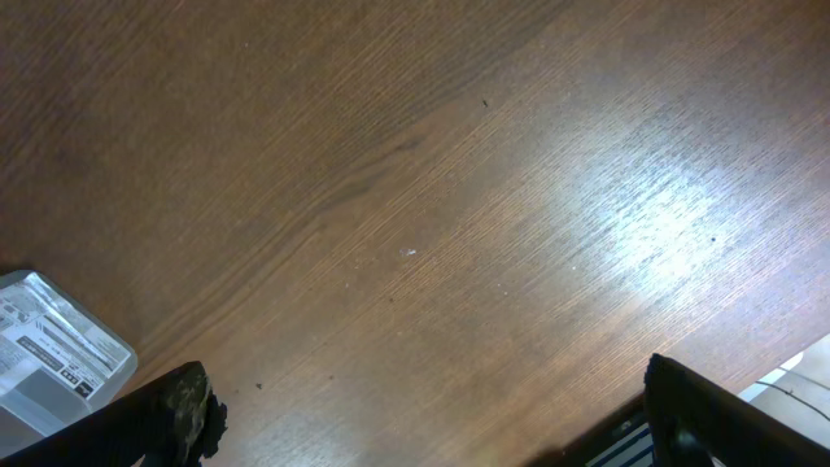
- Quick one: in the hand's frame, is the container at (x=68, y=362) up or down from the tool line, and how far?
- Down by 12.4 cm
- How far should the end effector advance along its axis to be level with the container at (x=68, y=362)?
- 14.4 cm
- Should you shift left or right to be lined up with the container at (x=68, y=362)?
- Left
